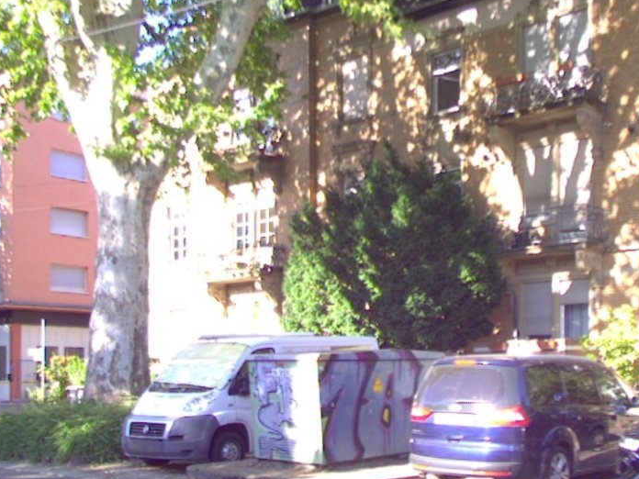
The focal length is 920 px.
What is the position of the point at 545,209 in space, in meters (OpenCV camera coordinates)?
(6.17, -0.76, 24.95)

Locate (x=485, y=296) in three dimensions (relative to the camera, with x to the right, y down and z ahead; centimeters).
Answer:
(424, 143, 2325)

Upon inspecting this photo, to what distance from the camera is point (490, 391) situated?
1042cm

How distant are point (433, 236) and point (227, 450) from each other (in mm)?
10154

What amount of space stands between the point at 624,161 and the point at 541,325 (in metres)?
4.67

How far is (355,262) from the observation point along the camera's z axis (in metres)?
23.2

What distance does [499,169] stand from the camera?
1022 inches

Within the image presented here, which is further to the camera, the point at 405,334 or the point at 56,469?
the point at 405,334

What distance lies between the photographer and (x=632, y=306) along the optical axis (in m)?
22.7

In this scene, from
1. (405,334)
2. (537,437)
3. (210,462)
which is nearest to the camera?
(537,437)

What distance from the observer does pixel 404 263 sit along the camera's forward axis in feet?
73.7

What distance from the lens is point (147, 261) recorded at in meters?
18.7

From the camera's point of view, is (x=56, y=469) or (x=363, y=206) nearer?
(x=56, y=469)

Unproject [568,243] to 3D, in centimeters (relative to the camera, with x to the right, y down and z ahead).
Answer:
(669, 11, 2443)

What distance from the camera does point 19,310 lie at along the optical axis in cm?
4367

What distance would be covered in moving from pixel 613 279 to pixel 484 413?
14021 millimetres

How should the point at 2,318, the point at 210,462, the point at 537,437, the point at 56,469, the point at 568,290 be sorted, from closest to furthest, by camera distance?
the point at 537,437
the point at 210,462
the point at 56,469
the point at 568,290
the point at 2,318

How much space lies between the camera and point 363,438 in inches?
499

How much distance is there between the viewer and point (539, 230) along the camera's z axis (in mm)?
24773

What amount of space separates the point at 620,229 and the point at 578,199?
1530 millimetres

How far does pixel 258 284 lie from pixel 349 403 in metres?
18.2

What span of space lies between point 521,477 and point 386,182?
15.9 meters

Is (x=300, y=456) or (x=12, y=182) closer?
(x=300, y=456)
